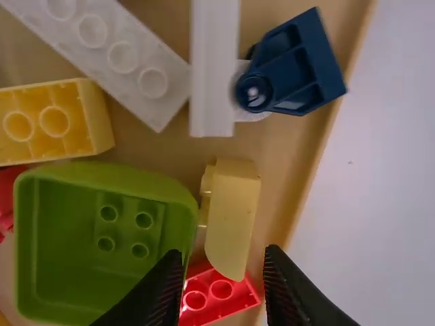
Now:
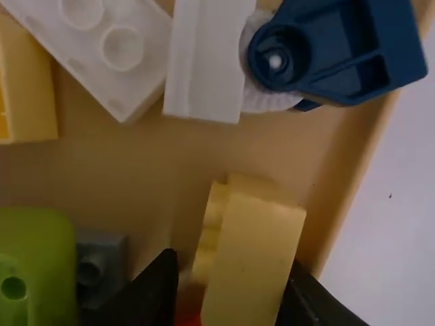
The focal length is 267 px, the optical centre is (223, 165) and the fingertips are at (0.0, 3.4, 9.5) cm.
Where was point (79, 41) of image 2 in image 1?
[124, 81]
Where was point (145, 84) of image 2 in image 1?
[172, 106]
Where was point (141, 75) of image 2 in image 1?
[168, 100]
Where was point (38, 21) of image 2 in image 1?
[98, 71]
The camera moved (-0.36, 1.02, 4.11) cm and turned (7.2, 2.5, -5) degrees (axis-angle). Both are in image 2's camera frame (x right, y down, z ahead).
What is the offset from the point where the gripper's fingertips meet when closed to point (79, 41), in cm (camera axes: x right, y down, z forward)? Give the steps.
Match in image 1: (124, 81)
Lens distortion: small
With the camera's turn undone = (124, 81) rotated by (-7.2, -2.5, 5) degrees = (120, 107)
Disparity in y = 107 - 41 = 66 px
Pixels from centre = 107 - 165 = -58 px
Depth = (focal length * move down - pixels from centre * move ahead) / disparity = (267 * 1.02 - (-58) * 4.11) / 66 = (272.34 - (-238.38)) / 66 = 510.72 / 66 = 7.7 cm
Right of the camera = (x - centre x) * depth / focal length = (79 - 223) * 7.7 / 267 = -4.2 cm
Down from the camera = (y - centre y) * depth / focal length = (41 - 165) * 7.7 / 267 = -3.6 cm
Offset = (right, down, depth) - fingertips = (-4.2, -3.6, 7.7) - (0.0, 3.4, 9.5) = (-4.2, -7.0, -1.8) cm
Between the fingers? no
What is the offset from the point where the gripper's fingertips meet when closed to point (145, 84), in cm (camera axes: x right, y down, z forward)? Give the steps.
Match in image 1: (172, 106)
Lens distortion: small
With the camera's turn undone = (172, 106) rotated by (-7.2, -2.5, 5) degrees = (165, 135)
Disparity in y = 135 - 84 = 51 px
Pixels from centre = 135 - 165 = -30 px
Depth = (focal length * move down - pixels from centre * move ahead) / disparity = (267 * 1.02 - (-30) * 4.11) / 51 = (272.34 - (-123.3)) / 51 = 395.64 / 51 = 7.8 cm
Right of the camera = (x - centre x) * depth / focal length = (145 - 223) * 7.8 / 267 = -2.3 cm
Down from the camera = (y - centre y) * depth / focal length = (84 - 165) * 7.8 / 267 = -2.4 cm
Offset = (right, down, depth) - fingertips = (-2.3, -2.4, 7.8) - (0.0, 3.4, 9.5) = (-2.3, -5.8, -1.7) cm
Between the fingers? no
